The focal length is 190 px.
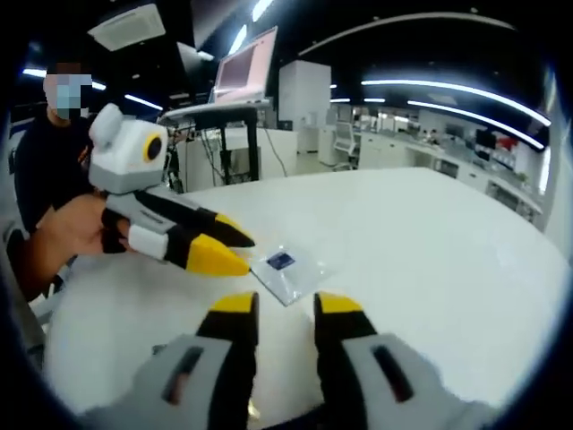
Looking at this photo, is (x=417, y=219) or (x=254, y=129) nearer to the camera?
(x=417, y=219)

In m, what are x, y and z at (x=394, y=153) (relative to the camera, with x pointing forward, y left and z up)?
(2.083, -1.417, 0.773)

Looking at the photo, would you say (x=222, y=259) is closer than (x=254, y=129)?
Yes

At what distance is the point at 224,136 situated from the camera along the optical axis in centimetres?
129.0

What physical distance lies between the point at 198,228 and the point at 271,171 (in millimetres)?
1777

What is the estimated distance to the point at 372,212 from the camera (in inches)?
11.84

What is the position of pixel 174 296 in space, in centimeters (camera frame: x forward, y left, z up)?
(14.2, 10.5, -7.8)

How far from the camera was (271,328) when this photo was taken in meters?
0.13

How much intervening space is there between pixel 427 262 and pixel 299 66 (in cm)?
469.4

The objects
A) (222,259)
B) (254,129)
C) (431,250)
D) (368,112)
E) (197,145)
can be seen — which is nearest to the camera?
(222,259)

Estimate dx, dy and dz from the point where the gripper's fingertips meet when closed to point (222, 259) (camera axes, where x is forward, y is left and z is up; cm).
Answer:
(0.6, 5.9, 2.0)

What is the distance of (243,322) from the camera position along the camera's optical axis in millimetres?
79

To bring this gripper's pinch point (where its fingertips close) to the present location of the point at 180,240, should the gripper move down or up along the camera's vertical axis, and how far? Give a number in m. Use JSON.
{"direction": "up", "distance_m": 0.035}

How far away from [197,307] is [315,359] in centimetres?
10.6

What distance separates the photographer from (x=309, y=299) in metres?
0.15

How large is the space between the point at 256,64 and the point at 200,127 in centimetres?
25.3

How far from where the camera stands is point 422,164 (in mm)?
2076

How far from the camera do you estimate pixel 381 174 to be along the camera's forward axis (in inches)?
20.30

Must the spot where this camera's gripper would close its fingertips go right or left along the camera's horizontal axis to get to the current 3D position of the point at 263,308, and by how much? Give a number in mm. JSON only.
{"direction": "left", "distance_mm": 30}

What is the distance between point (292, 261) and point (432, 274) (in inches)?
6.82

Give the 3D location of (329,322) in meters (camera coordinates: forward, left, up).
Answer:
(0.078, -0.021, -0.053)

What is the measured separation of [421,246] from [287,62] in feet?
16.38

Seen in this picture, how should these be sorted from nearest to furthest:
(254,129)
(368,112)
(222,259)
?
(222,259) → (254,129) → (368,112)

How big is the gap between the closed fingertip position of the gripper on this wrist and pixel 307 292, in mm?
37

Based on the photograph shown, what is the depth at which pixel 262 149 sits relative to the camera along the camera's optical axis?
1.78 m

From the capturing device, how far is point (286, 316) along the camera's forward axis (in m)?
0.14

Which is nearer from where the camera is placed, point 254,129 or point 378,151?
point 254,129
